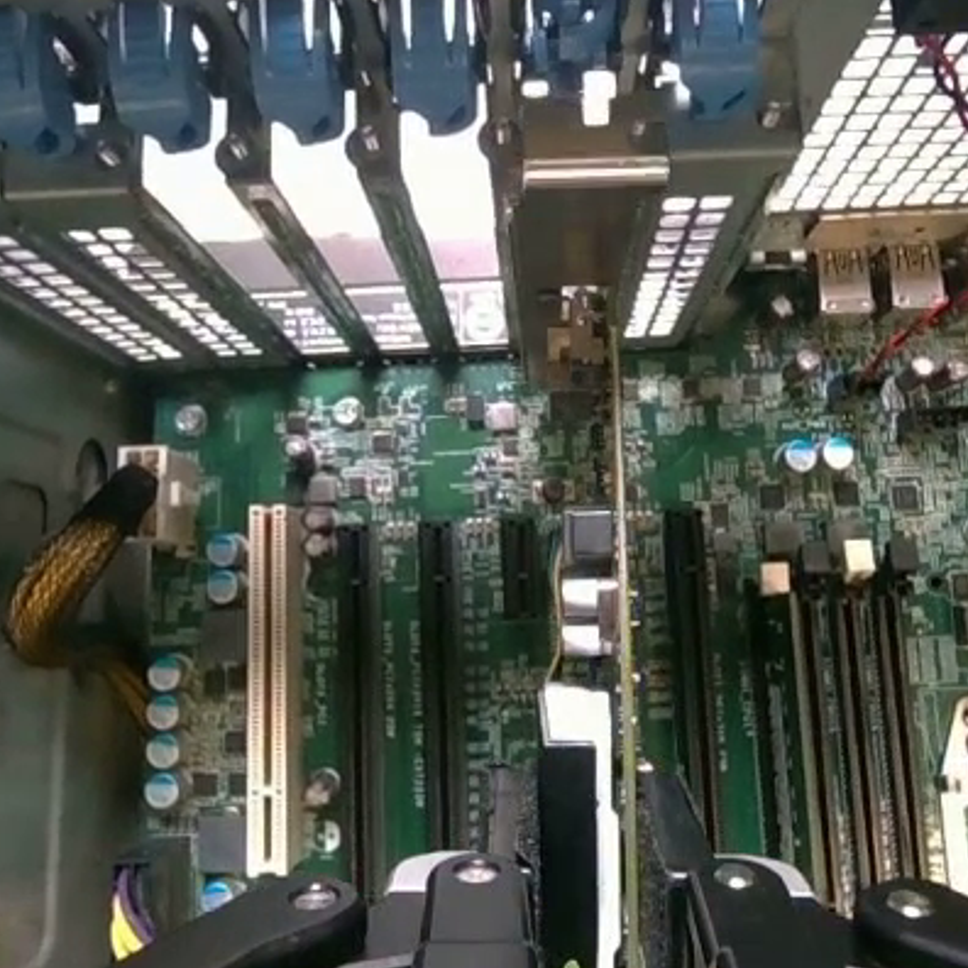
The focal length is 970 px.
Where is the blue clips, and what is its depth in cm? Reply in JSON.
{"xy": [438, 42], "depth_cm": 13.4}
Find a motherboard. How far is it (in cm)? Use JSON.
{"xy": [898, 497], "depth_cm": 24.3}
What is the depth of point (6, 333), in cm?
19.9
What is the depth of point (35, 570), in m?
0.179
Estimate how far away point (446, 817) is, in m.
0.232
